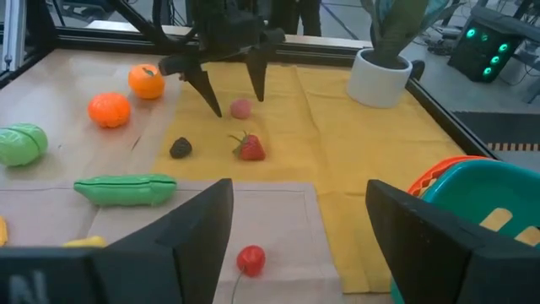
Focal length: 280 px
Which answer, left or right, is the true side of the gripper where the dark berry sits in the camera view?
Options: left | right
left
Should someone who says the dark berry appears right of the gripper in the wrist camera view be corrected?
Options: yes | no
yes
